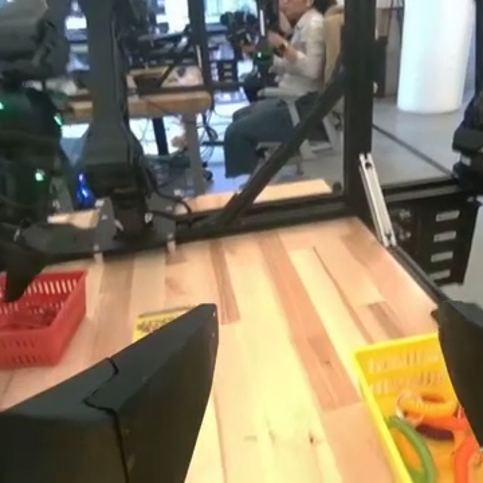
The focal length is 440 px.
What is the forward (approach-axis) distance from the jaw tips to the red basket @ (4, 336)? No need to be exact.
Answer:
11 inches.
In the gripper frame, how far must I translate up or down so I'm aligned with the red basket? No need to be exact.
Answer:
Down: 7 inches.
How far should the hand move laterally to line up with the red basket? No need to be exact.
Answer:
Left: 12 inches.
